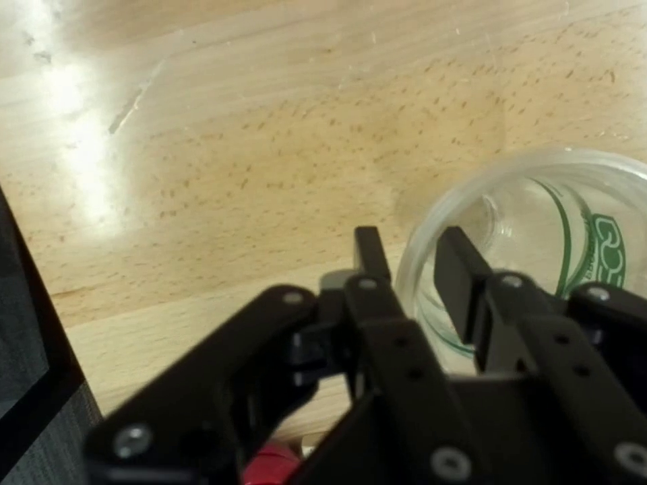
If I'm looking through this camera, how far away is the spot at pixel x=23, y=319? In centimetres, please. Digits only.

121.4

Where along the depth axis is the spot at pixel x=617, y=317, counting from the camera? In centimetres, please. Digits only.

11.2

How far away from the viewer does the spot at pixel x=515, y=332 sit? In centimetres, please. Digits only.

10.8

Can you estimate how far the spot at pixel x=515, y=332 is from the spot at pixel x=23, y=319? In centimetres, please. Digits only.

135.7

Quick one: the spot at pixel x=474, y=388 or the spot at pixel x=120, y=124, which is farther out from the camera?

spot at pixel x=120, y=124

